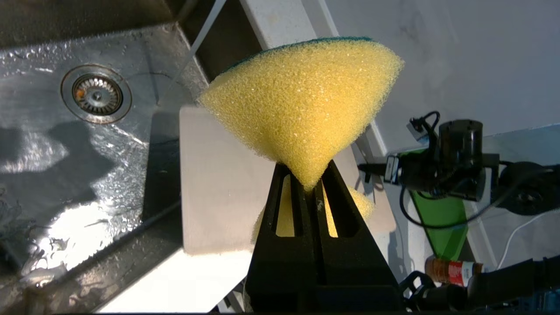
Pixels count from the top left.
What depth does the camera see the surface at <404, 114> at? Answer in a sentence.
Answer:
The depth of the surface at <404, 114> is 25.4 inches.
Is it more than 50 inches from the camera to the surface at <168, 60>?
Answer:
nope
Along the viewing direction, how far away is the surface at <103, 78>? Answer in a sentence.
Answer:
From the lens, the surface at <103, 78> is about 21.7 inches away.
Guess how far the surface at <228, 257> is from the lens. Answer in a sentence.
Answer:
The z-distance from the camera to the surface at <228, 257> is 16.9 inches.
What's the distance from my viewpoint to the surface at <436, 91>? Answer in a sentence.
Answer:
The distance between the lens and the surface at <436, 91> is 23.0 inches.
Estimate the camera's range to the surface at <410, 23>. Answer in a sentence.
Answer:
Looking through the camera, the surface at <410, 23> is about 21.9 inches away.
